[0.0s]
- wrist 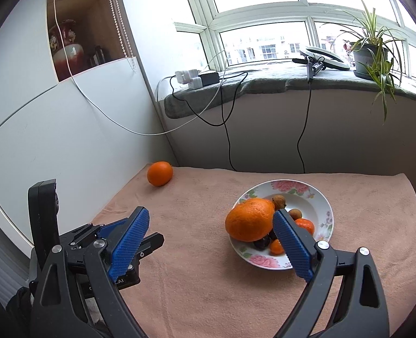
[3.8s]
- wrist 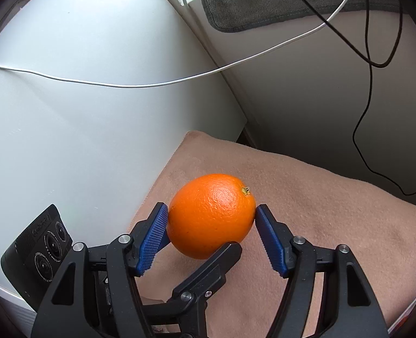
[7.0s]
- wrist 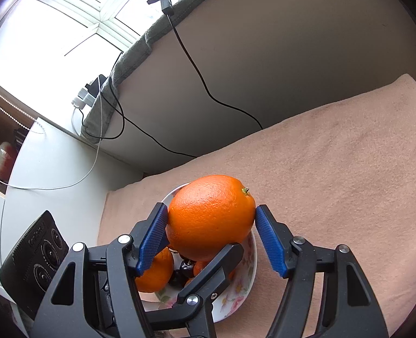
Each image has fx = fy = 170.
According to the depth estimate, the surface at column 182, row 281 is 174 millimeters from the camera.
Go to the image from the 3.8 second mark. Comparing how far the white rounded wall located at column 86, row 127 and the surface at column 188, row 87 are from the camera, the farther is the surface at column 188, row 87.
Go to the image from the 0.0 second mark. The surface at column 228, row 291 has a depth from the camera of 195 millimeters.
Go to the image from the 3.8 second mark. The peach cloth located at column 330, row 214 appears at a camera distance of 125 millimeters.
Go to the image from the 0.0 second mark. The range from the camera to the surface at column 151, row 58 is 515 millimeters.
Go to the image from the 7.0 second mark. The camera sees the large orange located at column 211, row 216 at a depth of 98 millimeters.
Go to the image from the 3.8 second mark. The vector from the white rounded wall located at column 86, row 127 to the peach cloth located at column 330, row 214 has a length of 291 millimeters.
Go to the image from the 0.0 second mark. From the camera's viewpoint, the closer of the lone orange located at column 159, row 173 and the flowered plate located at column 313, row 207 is the flowered plate.
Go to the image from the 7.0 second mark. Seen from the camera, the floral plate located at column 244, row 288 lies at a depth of 117 millimeters.
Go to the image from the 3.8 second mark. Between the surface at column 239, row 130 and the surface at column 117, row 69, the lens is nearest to the surface at column 117, row 69.
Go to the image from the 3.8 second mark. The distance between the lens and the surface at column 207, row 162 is 239 millimeters.
